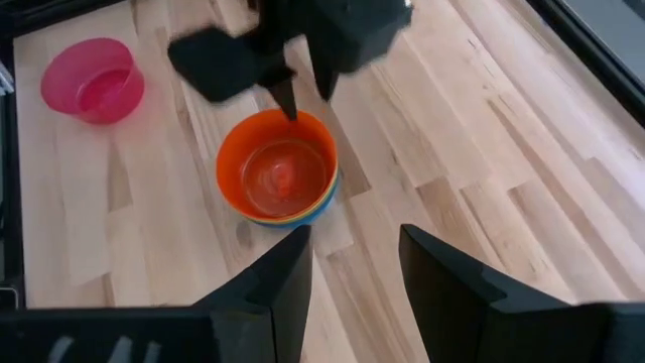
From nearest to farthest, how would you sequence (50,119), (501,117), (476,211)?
1. (476,211)
2. (501,117)
3. (50,119)

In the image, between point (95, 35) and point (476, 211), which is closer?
point (476, 211)

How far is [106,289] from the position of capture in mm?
357

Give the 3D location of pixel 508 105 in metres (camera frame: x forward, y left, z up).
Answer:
(0.406, -0.224, 0.097)

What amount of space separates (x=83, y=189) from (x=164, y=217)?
0.395 feet

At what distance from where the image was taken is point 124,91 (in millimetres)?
409

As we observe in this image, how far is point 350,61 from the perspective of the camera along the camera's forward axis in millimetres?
198

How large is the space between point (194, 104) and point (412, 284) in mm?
426

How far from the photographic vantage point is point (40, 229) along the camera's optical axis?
1.277 ft

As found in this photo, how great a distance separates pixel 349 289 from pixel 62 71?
1.542 feet

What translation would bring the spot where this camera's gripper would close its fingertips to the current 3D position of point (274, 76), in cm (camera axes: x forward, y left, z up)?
(14.2, 5.2, 10.1)

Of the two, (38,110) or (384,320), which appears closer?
(384,320)

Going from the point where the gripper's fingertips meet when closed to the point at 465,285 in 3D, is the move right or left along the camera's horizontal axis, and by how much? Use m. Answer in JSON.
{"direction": "right", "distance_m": 0.017}

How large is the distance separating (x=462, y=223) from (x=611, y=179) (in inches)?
6.92

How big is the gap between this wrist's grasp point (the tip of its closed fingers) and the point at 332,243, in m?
0.255

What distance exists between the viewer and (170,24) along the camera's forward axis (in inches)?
19.61

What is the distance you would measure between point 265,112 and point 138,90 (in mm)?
226

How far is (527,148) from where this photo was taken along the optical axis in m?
0.383

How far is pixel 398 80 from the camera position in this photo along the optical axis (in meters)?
0.431

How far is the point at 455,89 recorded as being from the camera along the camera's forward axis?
1.376 ft

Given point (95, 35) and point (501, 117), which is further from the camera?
point (95, 35)

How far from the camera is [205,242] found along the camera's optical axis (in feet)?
1.212

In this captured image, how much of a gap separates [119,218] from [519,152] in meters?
0.480

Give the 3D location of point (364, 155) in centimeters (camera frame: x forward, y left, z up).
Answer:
(39.5, -4.3, 3.3)

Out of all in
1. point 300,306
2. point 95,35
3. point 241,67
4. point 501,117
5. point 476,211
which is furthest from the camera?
point 95,35

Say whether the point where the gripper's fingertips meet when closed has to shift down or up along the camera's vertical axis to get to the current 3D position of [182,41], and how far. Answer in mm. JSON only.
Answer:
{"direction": "up", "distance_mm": 108}

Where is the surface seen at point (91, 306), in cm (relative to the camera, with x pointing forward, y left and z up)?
(35.2, 25.8, -13.4)
